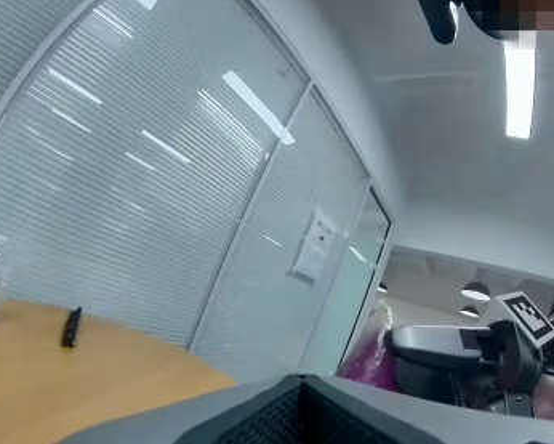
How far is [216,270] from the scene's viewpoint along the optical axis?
1.21m

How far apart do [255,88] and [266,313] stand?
1.33 meters

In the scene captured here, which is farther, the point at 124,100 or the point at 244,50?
the point at 244,50

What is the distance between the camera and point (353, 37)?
1743mm

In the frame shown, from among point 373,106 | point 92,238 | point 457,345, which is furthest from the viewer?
point 373,106

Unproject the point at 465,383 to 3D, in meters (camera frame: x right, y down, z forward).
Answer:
(0.178, 0.150, 0.158)

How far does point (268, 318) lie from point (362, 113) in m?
1.91

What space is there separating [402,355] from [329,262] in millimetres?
1827

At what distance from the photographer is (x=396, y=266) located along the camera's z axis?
223.43 inches

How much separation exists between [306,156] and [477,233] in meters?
2.32

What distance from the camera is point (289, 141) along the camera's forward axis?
4.814 ft

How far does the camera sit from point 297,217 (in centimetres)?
159.2

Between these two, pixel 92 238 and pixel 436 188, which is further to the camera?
pixel 436 188

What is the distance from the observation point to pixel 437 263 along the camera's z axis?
189.71 inches

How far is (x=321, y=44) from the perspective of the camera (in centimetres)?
157.6

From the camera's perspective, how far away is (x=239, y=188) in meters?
1.26

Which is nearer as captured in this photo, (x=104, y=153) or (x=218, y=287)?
(x=104, y=153)

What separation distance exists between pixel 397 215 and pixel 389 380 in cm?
313.1

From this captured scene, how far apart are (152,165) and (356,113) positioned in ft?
5.67

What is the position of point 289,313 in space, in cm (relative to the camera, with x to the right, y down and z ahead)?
(8.1, 65.7, 165.2)

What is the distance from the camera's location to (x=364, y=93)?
2.04 meters

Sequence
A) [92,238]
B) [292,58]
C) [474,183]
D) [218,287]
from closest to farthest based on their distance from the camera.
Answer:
1. [92,238]
2. [218,287]
3. [292,58]
4. [474,183]

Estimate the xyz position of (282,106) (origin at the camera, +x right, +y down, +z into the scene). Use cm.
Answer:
(2.6, -69.3, 140.3)
